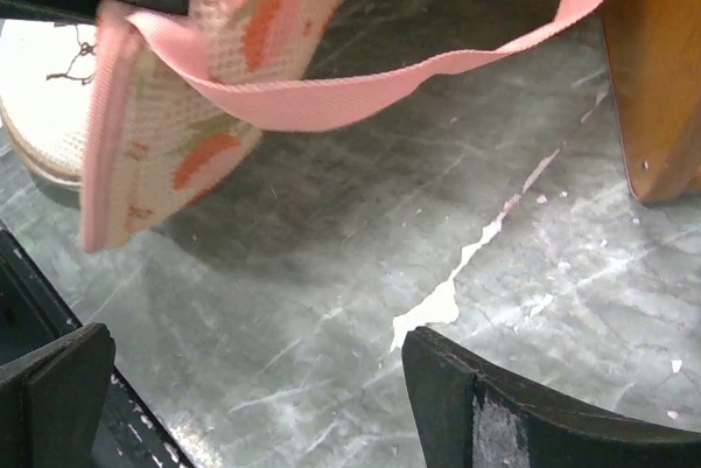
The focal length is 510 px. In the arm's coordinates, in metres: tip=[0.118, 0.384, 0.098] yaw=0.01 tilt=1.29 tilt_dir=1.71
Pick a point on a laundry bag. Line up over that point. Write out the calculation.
Laundry bag: pixel (145, 96)
Where the gripper would land: (340, 390)
Gap right in the picture ≈ -0.031 m
Gap up in the picture ≈ 0.081 m
Picture right, in the arm's axes = (cos(yaw), sin(yaw)) = (cos(0.01), sin(0.01)) = (1.000, 0.010)
Picture up, in the arm's axes = (-sin(yaw), cos(yaw)) = (-0.010, 1.000)
Move = gap right * picture right + gap up * picture up = -0.031 * (1.000, 0.010) + 0.081 * (-0.010, 1.000) = (-0.032, 0.081) m
Goal = tip + move = (0.118, 0.384) + (-0.032, 0.081) = (0.086, 0.465) m
Length of the move = sqrt((-0.032)^2 + 0.081^2) = 0.087 m
Lined up before the move (within 0.02 m)? 0.087 >= 0.02, so no
